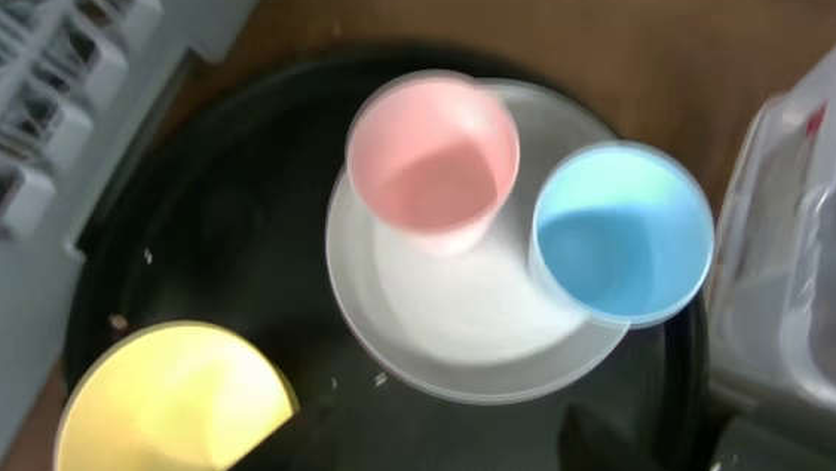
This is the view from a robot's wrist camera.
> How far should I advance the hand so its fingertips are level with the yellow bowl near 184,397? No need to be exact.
0.14 meters.
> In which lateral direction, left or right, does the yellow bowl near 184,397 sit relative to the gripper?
Left.
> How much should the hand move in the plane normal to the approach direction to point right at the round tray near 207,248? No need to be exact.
0.15 meters to the left, then 0.06 meters down.
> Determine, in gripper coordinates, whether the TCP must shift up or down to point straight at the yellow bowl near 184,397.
Down.
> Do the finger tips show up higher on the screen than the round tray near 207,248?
No.
